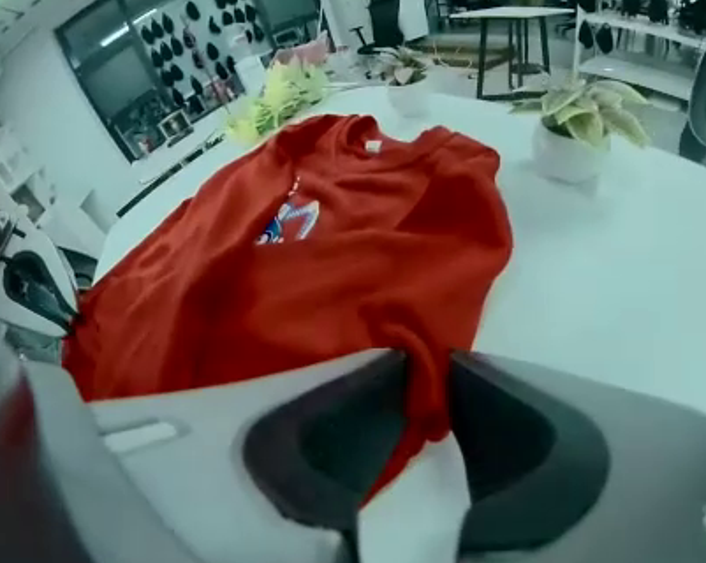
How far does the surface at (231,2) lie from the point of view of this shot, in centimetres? About 247.3 cm.
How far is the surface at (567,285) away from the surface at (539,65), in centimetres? The distance is about 337.8 cm.
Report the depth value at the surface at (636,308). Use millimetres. The depth is 97 mm.
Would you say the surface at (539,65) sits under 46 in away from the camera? Nope.
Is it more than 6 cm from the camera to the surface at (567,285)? Yep.
